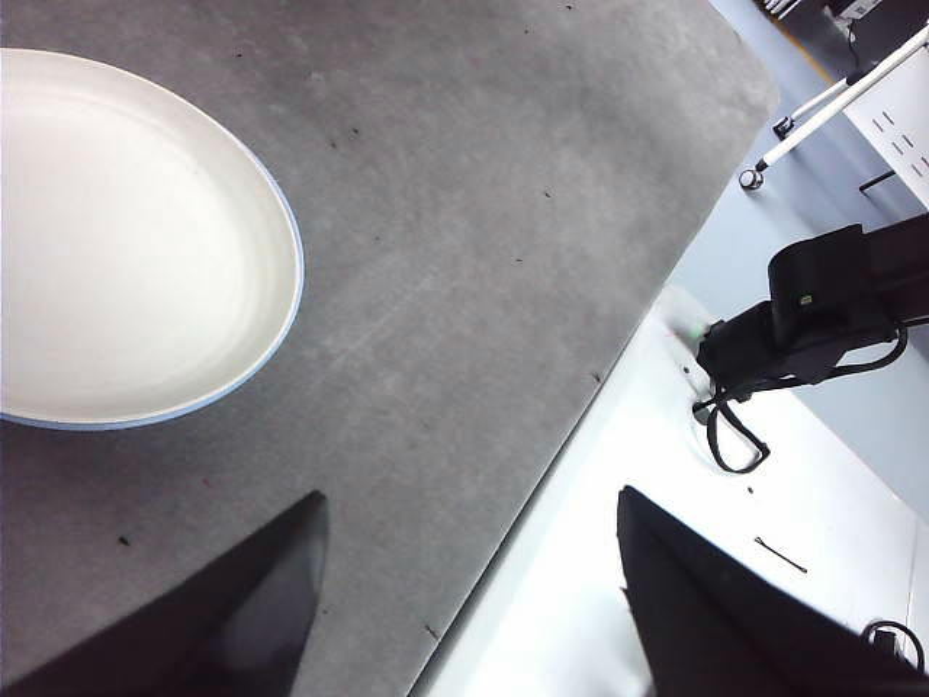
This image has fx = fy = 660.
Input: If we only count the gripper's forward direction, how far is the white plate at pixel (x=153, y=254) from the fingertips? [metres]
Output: about 0.230 m
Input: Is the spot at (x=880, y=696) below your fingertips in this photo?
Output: yes
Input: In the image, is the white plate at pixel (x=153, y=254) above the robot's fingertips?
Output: yes
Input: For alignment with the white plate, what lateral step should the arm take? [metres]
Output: 0.166 m left
